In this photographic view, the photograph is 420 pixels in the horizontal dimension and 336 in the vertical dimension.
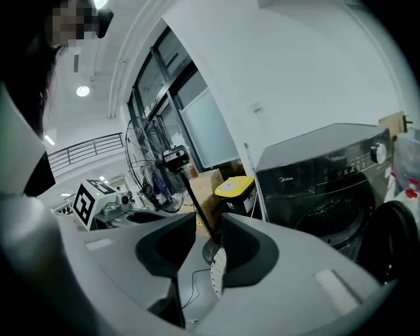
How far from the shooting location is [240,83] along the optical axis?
2.687 feet

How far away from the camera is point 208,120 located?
5.097ft

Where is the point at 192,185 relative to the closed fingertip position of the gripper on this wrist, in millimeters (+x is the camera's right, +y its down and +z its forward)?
(-239, 247, 1413)

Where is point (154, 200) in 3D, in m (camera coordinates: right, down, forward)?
(-1.656, 1.078, 2.744)

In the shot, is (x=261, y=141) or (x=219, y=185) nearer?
(x=261, y=141)

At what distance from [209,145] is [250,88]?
42.83 inches

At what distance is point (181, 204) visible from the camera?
1.330 m

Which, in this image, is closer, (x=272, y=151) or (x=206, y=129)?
(x=272, y=151)

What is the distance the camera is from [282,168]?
0.937ft

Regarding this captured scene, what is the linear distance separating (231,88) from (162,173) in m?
2.790

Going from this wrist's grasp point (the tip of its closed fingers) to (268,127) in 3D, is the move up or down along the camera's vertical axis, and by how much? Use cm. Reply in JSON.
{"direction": "up", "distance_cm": 42.6}

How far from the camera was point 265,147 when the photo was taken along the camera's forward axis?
941 mm

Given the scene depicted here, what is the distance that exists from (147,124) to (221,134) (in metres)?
2.375

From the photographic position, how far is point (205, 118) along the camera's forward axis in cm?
157.9

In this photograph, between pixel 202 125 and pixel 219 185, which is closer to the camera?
pixel 219 185

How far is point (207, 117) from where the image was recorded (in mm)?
1548

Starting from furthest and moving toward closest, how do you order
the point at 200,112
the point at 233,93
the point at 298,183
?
the point at 200,112, the point at 233,93, the point at 298,183

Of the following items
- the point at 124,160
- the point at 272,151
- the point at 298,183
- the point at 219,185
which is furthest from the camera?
the point at 124,160

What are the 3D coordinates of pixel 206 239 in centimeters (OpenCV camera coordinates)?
(-2.5, 95.2, 110.7)

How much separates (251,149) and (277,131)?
325 mm

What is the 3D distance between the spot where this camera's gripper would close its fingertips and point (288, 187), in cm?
34.0

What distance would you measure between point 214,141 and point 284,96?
1.154m

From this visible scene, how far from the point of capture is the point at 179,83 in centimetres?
159.2

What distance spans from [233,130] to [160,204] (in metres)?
2.832

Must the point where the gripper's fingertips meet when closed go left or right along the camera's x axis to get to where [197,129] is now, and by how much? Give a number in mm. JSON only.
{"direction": "left", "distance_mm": 197}

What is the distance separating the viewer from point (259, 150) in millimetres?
986

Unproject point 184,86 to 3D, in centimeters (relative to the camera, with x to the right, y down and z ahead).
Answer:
(-46.5, -156.8, 162.4)
